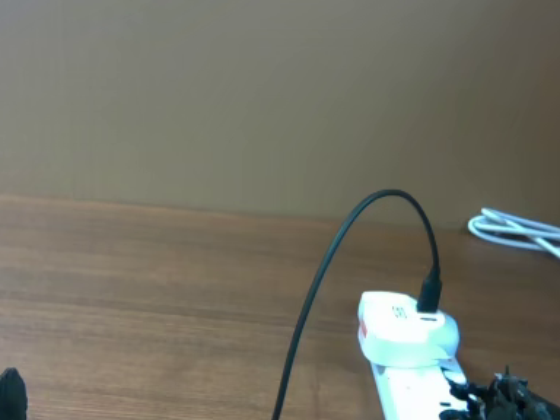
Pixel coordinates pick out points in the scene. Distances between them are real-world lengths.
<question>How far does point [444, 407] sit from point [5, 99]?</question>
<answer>57.4 centimeters</answer>
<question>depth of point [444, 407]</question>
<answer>31.4 centimeters</answer>
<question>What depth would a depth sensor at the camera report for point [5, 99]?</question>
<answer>56.1 centimeters</answer>
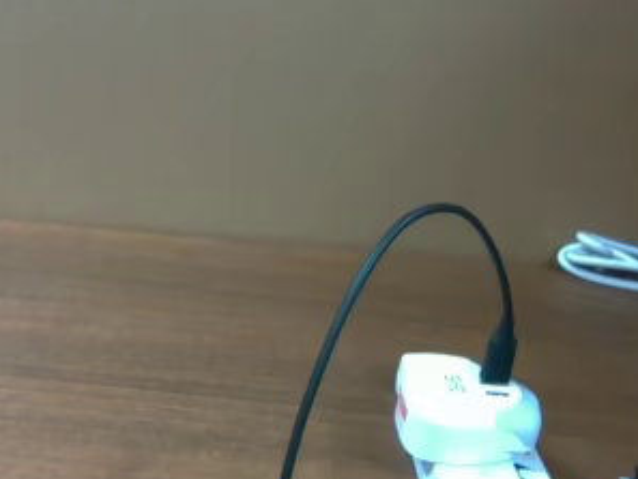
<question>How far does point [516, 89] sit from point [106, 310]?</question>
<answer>37.8 centimeters</answer>
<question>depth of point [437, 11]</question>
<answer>56.8 centimeters</answer>
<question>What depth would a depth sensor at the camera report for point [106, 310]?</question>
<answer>48.2 centimeters</answer>
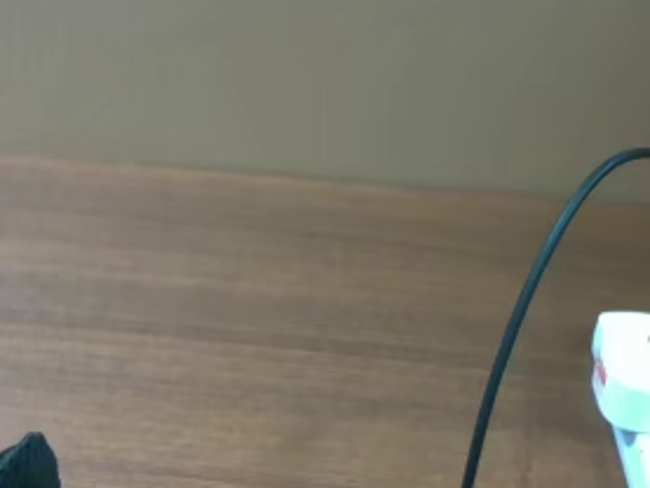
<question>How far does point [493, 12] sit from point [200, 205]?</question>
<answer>26.3 centimeters</answer>
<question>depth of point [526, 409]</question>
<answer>38.4 centimeters</answer>
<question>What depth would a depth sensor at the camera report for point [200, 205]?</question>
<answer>58.3 centimeters</answer>
